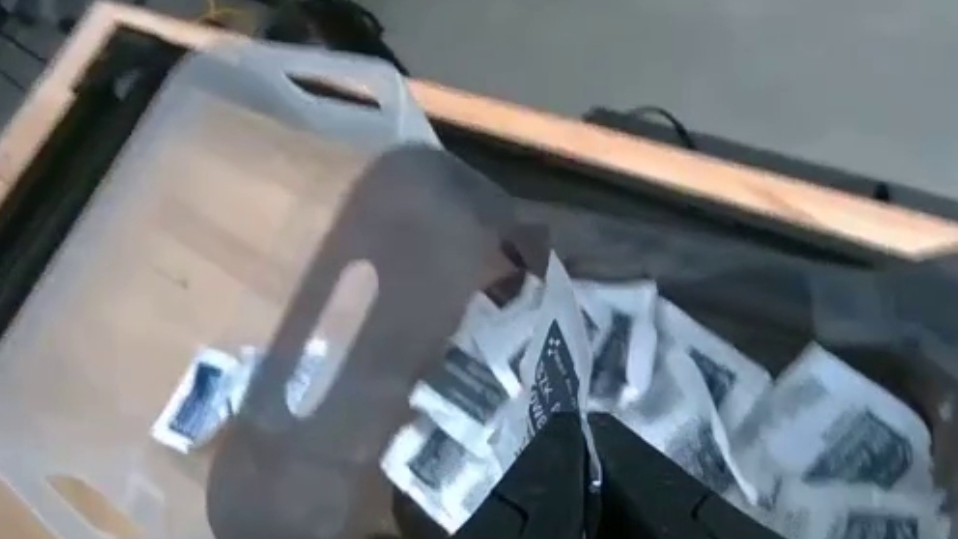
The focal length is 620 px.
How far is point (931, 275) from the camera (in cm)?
14.4
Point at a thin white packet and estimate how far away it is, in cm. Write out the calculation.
Position in the image: (833, 431)
Endpoints: (821, 484), (884, 389)
Size in pixels = sqrt((884 - 821)**2 + (484 - 389)**2) = 114 px
Real size ~ 3.6 cm
Distance = focal length * real size / size in pixels = 620 * 3.6 / 114 = 19.6 cm
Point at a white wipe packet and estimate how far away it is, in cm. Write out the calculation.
Position in the image: (619, 302)
Endpoints: (616, 285), (620, 405)
Size in pixels = sqrt((620 - 616)**2 + (405 - 285)**2) = 120 px
Real size ~ 4.3 cm
Distance = focal length * real size / size in pixels = 620 * 4.3 / 120 = 22.2 cm
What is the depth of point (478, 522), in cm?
6.6
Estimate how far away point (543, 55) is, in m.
1.378
